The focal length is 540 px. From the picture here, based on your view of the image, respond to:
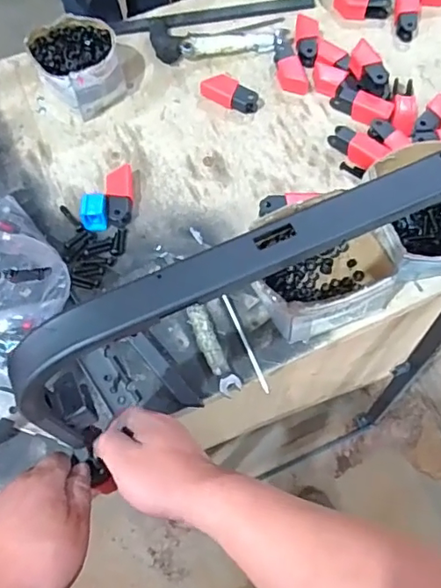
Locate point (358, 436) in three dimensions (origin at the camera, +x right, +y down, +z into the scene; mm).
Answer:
(353, 364, 1382)

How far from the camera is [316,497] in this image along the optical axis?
1.309m

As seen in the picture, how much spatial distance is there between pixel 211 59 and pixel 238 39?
5.6 cm

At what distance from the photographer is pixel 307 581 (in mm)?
345

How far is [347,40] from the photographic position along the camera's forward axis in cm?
87.3

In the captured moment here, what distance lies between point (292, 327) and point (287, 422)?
83.2cm

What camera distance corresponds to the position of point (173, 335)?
0.671m

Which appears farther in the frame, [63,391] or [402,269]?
[402,269]

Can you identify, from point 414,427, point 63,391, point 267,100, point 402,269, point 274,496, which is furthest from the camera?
point 414,427

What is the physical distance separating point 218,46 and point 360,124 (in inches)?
10.29

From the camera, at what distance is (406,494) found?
4.368 ft

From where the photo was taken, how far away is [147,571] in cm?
125.8

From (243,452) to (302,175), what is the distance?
33.12 inches

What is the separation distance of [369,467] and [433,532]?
20.1 cm

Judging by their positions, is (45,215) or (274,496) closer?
(274,496)

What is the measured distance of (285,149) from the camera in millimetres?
786

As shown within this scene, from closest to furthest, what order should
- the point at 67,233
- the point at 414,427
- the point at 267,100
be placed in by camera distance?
1. the point at 67,233
2. the point at 267,100
3. the point at 414,427

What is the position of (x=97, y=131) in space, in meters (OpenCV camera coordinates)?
(-0.185, -0.244, 0.798)

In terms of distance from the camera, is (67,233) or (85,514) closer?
(85,514)

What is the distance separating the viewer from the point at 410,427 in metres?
1.395

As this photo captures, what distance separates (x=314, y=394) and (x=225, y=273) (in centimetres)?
91.2

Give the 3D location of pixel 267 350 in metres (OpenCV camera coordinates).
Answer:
(0.057, 0.069, 0.659)

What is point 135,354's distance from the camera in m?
0.661
